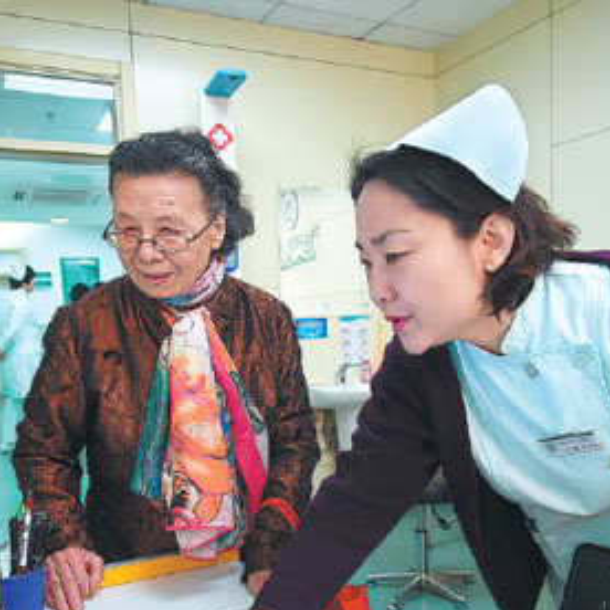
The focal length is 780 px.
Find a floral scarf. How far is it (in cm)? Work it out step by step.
Pixel: (202, 432)
Endpoints: (204, 270), (208, 558)
Span in pixels = √((208 - 204)² + (558 - 270)²) = 288 px
Real span ≈ 49.1 cm
Distance = focal length × real span / span in pixels = 780 × 49.1 / 288 = 133.0 cm
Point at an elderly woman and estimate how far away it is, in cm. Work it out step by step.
Pixel: (169, 387)
Endpoints: (155, 551), (195, 131)
Span in pixels = √((195 - 155)² + (551 - 131)²) = 422 px
Real span ≈ 73.2 cm
Distance = focal length × real span / span in pixels = 780 × 73.2 / 422 = 135.3 cm
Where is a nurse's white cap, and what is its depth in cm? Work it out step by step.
Pixel: (478, 138)
Endpoints: (429, 120), (527, 158)
Span in pixels = √((527 - 429)² + (158 - 120)²) = 105 px
Real span ≈ 13.1 cm
Distance = focal length × real span / span in pixels = 780 × 13.1 / 105 = 97.3 cm
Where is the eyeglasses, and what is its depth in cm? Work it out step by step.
Pixel: (158, 242)
Endpoints: (104, 239), (211, 226)
Span in pixels = √((211 - 104)² + (239 - 226)²) = 108 px
Real span ≈ 18.0 cm
Distance = focal length × real span / span in pixels = 780 × 18.0 / 108 = 130.0 cm
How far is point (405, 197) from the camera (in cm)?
98.8
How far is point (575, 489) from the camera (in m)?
1.102
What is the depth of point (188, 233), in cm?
133.2
